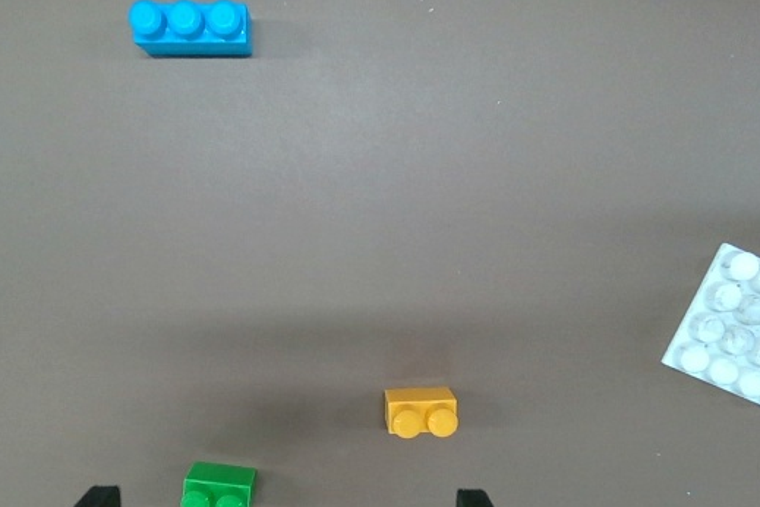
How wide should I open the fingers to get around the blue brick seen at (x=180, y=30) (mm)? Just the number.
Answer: 44
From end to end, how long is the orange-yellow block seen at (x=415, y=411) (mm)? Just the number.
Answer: 64
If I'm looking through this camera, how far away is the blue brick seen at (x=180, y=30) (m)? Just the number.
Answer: 0.461
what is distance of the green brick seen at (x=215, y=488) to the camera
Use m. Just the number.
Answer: 0.528
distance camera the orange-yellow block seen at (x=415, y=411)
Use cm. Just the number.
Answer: 50.9
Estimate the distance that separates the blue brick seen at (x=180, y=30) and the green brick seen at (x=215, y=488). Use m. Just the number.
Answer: 0.404
